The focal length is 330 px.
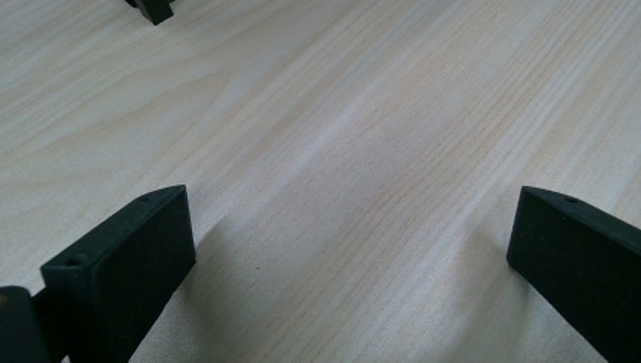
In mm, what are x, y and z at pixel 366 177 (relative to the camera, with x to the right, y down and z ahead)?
(22, -1, 152)

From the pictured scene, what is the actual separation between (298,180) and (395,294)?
0.063 meters

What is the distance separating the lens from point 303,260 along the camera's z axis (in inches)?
5.29

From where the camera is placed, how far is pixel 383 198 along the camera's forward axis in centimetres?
14.7

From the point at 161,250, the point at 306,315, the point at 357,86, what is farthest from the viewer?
the point at 357,86

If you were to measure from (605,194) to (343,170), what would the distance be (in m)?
0.117

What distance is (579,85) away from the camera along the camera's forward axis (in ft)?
0.572

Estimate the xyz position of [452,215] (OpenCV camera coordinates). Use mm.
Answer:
(59, 15, 144)

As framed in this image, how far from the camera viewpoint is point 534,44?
0.188 m

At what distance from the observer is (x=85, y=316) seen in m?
0.068

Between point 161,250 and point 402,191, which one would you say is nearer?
point 161,250

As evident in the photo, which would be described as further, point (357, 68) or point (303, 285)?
point (357, 68)

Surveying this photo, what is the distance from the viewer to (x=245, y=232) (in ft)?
0.457

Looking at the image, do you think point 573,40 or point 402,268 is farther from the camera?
point 573,40

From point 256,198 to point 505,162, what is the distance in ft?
0.386

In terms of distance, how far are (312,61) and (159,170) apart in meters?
0.100

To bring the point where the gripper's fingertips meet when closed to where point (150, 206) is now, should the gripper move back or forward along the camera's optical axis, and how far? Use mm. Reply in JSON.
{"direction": "back", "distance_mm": 29}

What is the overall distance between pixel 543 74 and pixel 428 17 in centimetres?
7.4

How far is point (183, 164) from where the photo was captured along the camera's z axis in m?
0.159

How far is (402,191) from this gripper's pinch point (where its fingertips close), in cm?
4.5

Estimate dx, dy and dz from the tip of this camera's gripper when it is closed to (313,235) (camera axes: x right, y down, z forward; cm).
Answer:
(-1.3, 1.6, 2.6)

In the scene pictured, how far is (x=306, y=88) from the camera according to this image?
0.571 feet

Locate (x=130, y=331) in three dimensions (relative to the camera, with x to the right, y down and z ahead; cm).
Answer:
(-4.3, 3.5, 7.4)

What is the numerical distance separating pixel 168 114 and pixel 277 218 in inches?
3.43

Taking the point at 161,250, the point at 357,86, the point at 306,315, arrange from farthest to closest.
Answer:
the point at 357,86
the point at 306,315
the point at 161,250

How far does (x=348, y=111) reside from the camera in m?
0.169

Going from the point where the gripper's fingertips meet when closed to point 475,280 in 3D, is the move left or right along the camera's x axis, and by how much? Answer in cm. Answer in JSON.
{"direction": "right", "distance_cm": 5.1}
